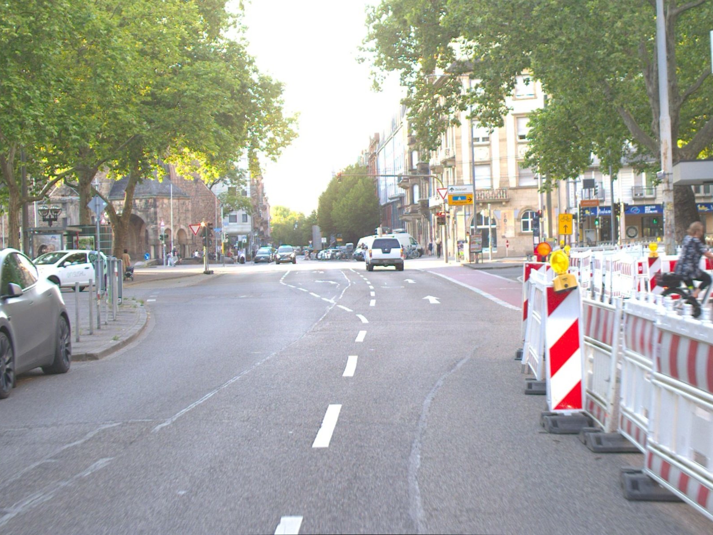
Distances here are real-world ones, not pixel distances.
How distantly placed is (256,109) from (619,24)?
127 ft

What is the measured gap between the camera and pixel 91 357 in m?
20.9

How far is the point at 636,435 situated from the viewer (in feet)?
36.1

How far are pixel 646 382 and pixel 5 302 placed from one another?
804 centimetres

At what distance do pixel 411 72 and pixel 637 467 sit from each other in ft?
136

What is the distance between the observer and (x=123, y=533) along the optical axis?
8188mm

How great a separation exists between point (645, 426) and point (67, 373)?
32.1 ft

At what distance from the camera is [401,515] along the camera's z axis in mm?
8822

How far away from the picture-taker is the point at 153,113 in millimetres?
68954

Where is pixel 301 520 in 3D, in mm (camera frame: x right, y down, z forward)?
(-310, 1412, 8611)

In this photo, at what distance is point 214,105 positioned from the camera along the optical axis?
7835 centimetres

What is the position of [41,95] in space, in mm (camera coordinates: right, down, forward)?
(-11768, -6382, 57045)

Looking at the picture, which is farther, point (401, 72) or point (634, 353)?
point (401, 72)

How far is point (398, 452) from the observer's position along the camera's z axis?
11412 mm

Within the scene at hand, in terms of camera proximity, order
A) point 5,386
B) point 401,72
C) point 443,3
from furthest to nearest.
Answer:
point 401,72 → point 443,3 → point 5,386

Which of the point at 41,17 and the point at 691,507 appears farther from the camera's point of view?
the point at 41,17

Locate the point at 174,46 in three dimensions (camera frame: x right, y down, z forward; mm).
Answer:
(-8208, -9904, 68971)

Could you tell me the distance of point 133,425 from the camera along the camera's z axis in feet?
44.0

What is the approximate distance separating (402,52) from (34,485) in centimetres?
4315

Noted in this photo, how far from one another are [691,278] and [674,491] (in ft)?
59.5

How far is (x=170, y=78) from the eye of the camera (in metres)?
70.9

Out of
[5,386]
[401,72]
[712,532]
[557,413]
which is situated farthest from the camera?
[401,72]

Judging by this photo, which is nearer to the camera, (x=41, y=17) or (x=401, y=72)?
(x=401, y=72)
